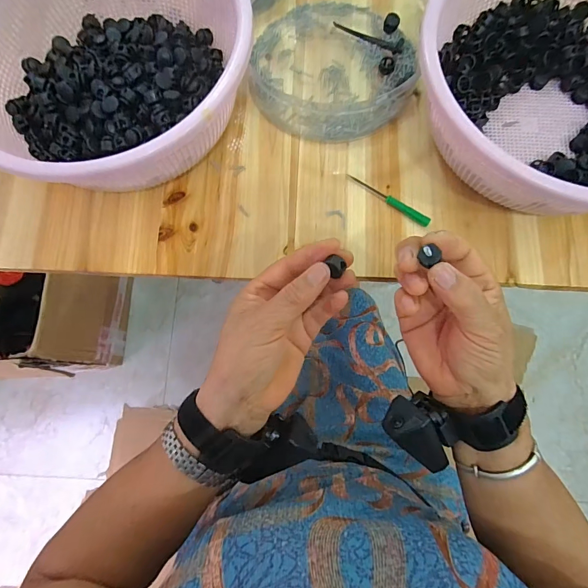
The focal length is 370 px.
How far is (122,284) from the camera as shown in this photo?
112.4 cm

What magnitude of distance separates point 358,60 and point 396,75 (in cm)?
4.9

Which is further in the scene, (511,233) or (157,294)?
(157,294)

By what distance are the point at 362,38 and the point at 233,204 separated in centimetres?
25.0

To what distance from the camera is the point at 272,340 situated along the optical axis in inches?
9.73

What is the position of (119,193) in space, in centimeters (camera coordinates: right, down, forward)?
(-18.8, -10.8, 39.7)

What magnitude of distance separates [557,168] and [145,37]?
446 millimetres

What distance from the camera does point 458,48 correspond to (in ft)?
1.269

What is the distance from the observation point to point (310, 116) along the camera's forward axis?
0.403 metres

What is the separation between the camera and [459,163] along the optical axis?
1.127 feet

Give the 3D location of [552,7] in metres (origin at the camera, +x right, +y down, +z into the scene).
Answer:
(0.272, -0.301, 0.379)

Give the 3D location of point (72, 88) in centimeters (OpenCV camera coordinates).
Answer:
(-21.6, -20.0, 36.0)

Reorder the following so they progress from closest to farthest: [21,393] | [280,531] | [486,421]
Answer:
[280,531] → [486,421] → [21,393]

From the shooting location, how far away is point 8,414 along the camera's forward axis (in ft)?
3.577

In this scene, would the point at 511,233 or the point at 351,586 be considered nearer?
the point at 351,586

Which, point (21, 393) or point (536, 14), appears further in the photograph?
point (21, 393)

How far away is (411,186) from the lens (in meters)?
0.387

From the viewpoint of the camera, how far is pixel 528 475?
273 millimetres

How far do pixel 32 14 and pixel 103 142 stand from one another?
26.1 centimetres

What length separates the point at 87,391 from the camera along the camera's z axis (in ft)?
3.603

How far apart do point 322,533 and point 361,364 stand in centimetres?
37.5

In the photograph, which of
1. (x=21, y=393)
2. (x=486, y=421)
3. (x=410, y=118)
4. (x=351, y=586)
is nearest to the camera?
(x=351, y=586)

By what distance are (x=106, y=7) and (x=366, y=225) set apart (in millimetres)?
426
